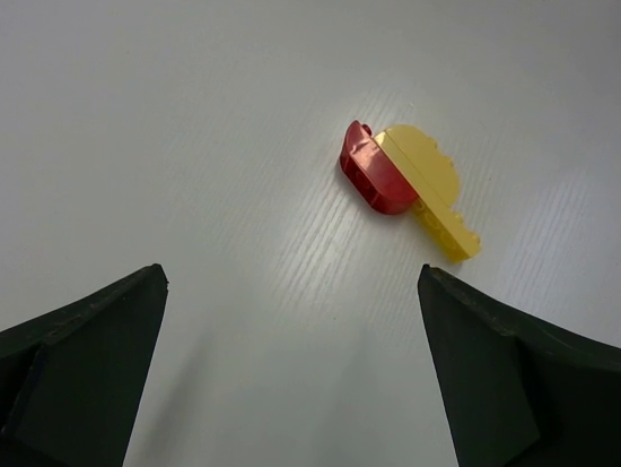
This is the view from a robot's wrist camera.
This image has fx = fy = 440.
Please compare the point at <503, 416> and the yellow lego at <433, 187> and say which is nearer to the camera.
point at <503, 416>
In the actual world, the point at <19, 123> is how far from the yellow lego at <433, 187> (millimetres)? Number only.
283
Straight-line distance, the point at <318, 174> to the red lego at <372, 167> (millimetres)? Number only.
44
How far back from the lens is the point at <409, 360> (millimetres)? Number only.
278
